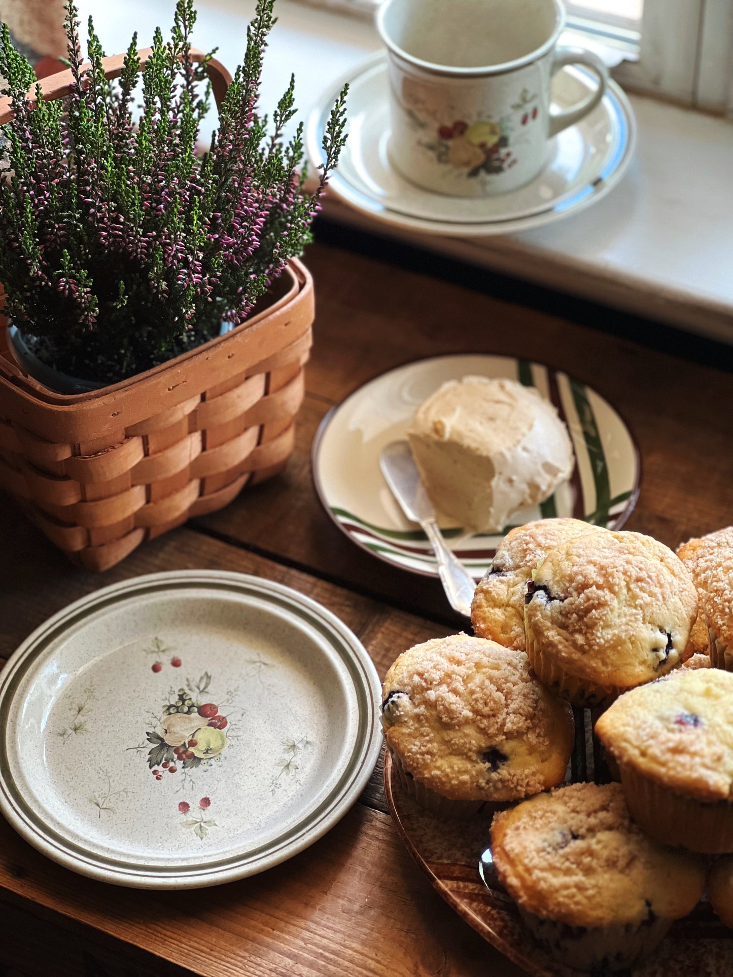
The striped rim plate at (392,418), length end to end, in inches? ~6.2 in
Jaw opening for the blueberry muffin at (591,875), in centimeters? ~7.4 cm
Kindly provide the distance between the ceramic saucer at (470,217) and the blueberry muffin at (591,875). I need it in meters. ~0.358 m
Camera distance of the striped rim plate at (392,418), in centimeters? ~76.7 cm
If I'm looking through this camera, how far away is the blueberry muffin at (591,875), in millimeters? ~538 mm
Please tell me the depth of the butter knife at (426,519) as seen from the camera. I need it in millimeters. ~722 mm
